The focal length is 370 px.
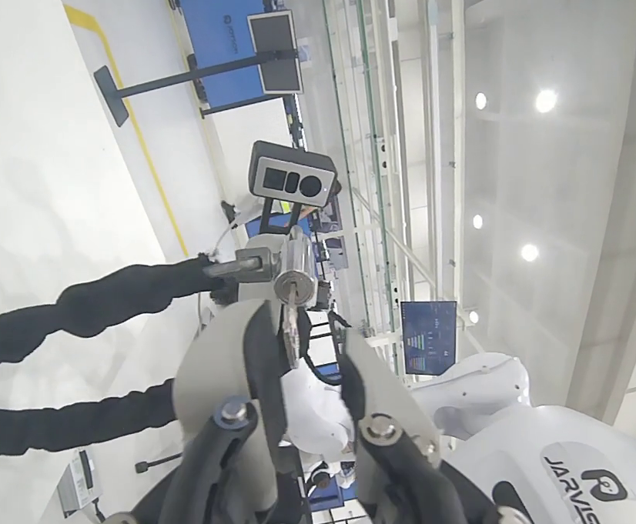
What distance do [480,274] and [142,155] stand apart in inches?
179.99

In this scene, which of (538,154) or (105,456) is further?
(538,154)

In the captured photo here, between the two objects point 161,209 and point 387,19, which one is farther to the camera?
point 387,19

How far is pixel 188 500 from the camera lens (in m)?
0.06

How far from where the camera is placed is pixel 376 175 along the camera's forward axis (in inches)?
218.40

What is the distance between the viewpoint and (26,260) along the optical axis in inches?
13.44

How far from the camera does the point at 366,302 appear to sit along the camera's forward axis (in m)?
6.09

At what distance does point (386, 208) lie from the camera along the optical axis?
5750mm

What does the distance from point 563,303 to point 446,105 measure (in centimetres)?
273.6

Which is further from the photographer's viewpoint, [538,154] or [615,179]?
[538,154]

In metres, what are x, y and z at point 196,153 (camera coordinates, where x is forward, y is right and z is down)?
(4.071, -1.275, -1.129)

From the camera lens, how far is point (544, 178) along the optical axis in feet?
13.75

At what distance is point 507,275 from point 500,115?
1934 millimetres

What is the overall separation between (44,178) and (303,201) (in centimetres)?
30.0

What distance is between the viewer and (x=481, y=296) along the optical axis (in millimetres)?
5445

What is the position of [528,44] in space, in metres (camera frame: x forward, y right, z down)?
(4.051, 2.137, -2.208)

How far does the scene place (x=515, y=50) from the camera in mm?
4194

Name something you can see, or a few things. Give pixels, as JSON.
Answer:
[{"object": "cable", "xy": [35, 329]}, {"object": "lock", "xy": [292, 285]}, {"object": "key", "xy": [292, 332]}]
